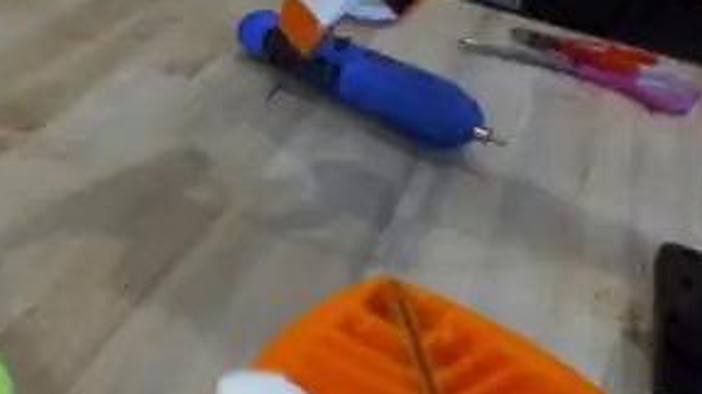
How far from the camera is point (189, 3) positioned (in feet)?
2.646

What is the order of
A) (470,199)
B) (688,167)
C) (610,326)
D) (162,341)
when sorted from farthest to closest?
(688,167) > (470,199) > (610,326) > (162,341)

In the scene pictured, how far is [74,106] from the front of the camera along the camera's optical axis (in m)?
0.592

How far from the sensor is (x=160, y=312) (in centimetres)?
43.3

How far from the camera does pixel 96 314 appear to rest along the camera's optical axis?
1.372 ft

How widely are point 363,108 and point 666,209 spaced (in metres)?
0.219

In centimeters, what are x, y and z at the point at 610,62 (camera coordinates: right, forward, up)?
(22.5, 86.7, 11.8)

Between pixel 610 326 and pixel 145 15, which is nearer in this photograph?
pixel 610 326

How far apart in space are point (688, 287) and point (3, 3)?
54.6cm

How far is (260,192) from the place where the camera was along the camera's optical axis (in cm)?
55.7

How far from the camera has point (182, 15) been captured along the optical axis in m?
0.775

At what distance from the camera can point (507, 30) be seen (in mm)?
909

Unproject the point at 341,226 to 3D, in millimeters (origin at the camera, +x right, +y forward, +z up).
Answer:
(-7, 547, -18)

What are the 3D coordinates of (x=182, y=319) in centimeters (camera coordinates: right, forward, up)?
(-8.3, 43.4, -6.1)

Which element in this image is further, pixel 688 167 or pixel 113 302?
pixel 688 167

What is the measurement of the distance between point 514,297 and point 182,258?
0.190 m

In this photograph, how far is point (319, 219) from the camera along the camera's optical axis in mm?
546

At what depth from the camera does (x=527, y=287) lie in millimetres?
539

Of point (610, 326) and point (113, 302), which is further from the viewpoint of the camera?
point (610, 326)

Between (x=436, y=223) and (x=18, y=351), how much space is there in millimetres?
285

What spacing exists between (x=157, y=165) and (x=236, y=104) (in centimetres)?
11.8

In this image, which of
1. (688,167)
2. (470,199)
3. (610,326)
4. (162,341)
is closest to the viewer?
(162,341)

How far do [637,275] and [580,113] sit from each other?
237 millimetres
